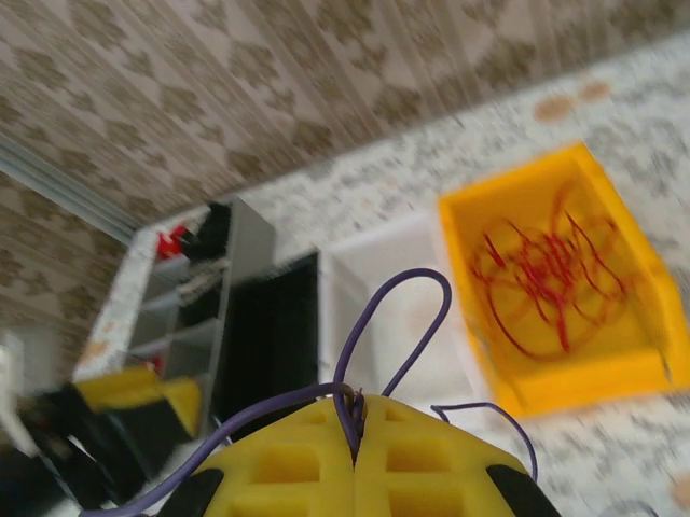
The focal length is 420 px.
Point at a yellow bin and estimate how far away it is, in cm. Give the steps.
Location: (571, 301)
Endpoints: (535, 161), (595, 400)
Span in the image = sqrt((595 - 535)**2 + (400 - 161)**2) = 246 px
Actual span ~ 18.0 cm
Depth = focal length * actual span / span in the image = 420 * 18.0 / 246 = 30.7 cm
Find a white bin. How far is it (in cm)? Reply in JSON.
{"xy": [362, 261], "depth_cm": 41.7}
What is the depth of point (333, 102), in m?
0.576
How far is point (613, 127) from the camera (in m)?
0.401
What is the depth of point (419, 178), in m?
0.503
